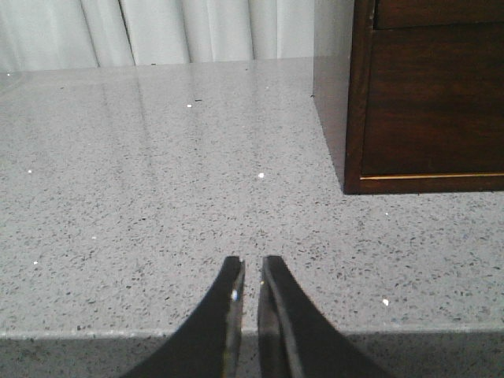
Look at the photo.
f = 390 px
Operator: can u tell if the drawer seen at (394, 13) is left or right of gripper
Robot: Right for the drawer seen at (394, 13).
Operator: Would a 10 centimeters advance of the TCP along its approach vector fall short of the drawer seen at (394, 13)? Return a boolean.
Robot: True
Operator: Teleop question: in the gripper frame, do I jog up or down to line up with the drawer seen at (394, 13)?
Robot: It's up in the gripper's frame.
